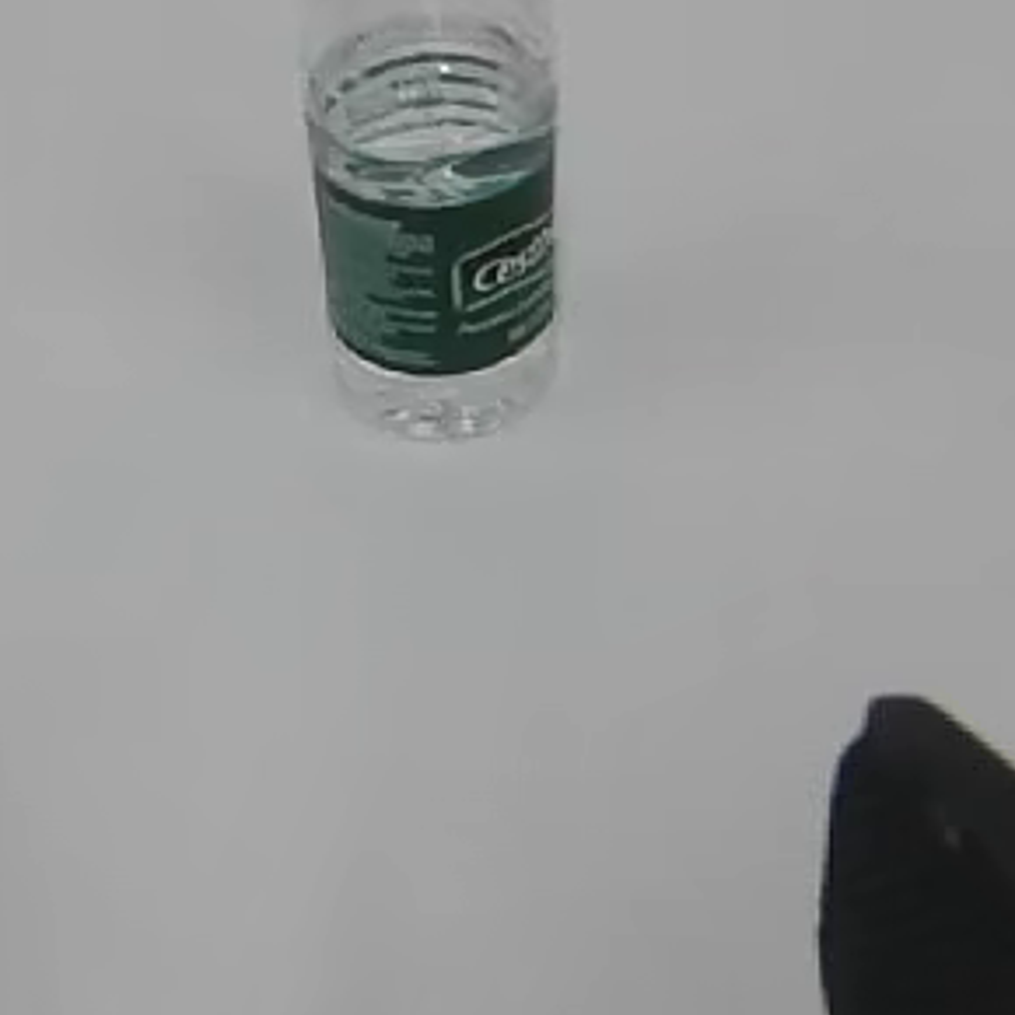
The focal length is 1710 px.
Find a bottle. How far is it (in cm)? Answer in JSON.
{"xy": [428, 40], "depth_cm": 36.7}
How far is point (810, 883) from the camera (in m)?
0.350
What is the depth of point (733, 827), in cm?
36.0
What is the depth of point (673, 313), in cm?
47.6
